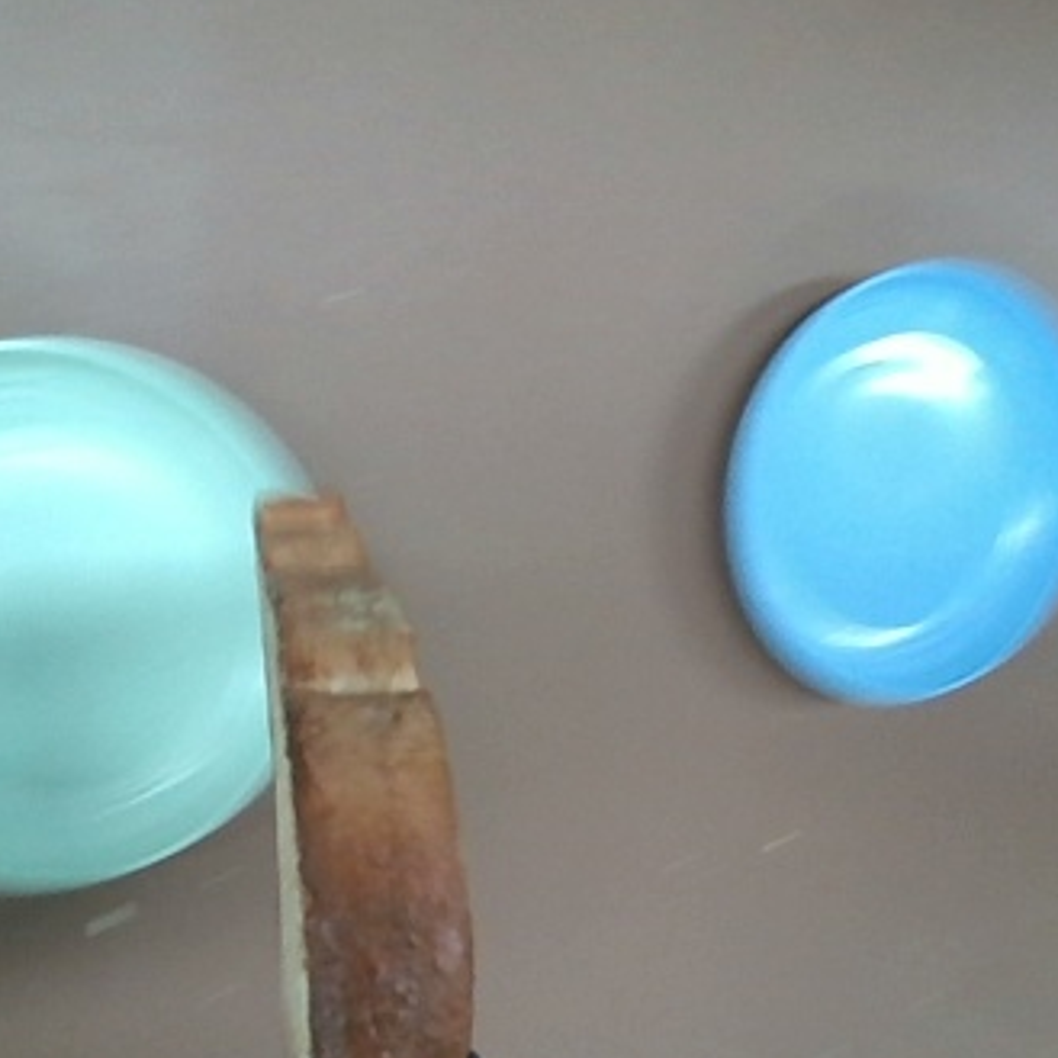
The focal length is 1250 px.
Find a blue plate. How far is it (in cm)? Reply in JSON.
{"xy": [918, 477], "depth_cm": 57.9}
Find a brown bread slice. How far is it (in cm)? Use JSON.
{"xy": [377, 831], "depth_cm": 13.7}
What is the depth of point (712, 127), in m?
0.517
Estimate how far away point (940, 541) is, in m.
0.590
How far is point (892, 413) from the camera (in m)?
0.567
